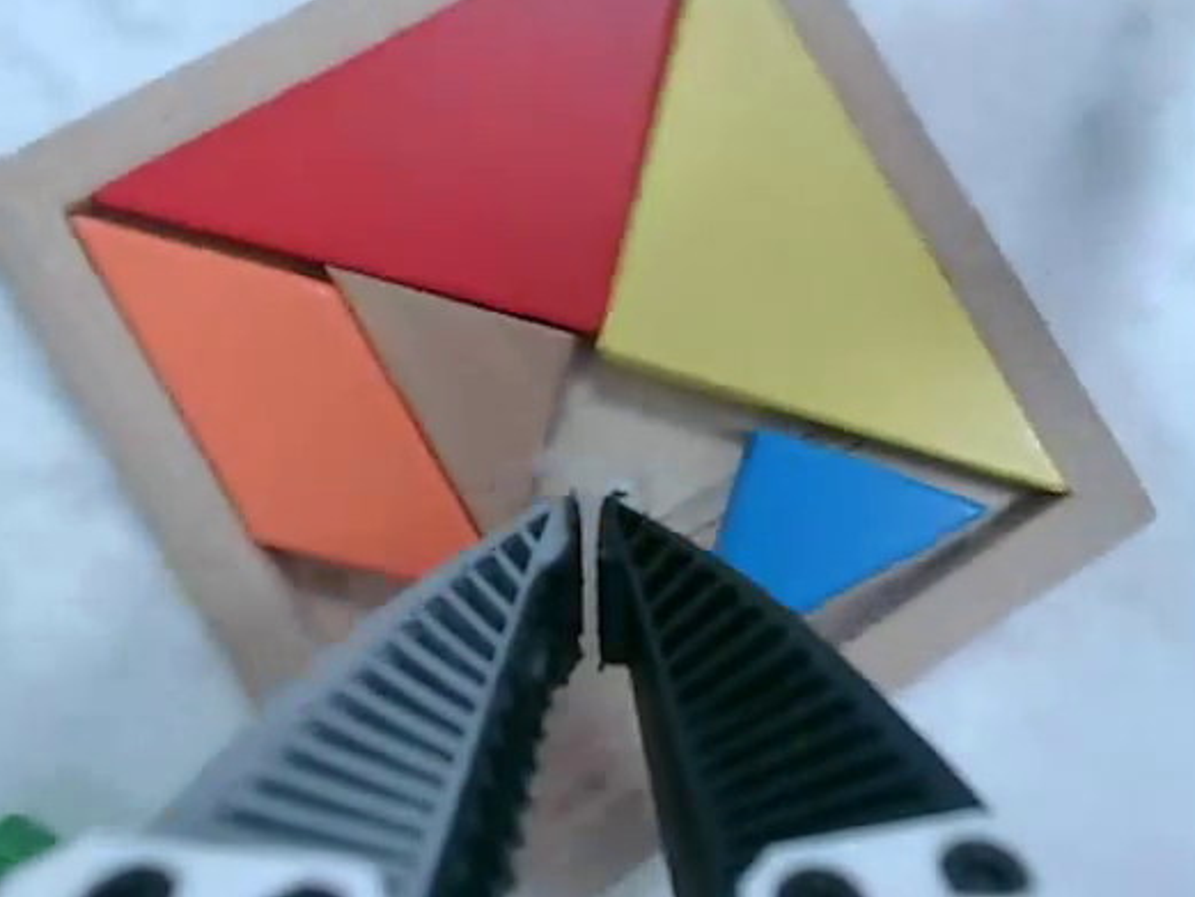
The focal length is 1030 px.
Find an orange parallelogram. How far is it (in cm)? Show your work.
Pixel: (276, 395)
Endpoints: (200, 248), (391, 577)
Size in the image = sqrt((391 - 200)^2 + (577 - 248)^2) = 380 px
Physical size: about 5.1 cm
Distance = focal length * physical size / size in the image = 1030 * 5.1 / 380 = 13.8 cm
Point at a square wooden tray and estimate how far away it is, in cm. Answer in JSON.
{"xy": [28, 269], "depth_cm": 13.8}
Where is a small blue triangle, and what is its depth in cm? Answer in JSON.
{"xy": [826, 515], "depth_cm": 14.5}
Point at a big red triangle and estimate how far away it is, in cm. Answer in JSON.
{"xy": [448, 143], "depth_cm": 14.3}
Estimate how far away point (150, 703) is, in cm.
13.8
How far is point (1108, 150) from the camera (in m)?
0.16
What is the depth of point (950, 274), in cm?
14.9
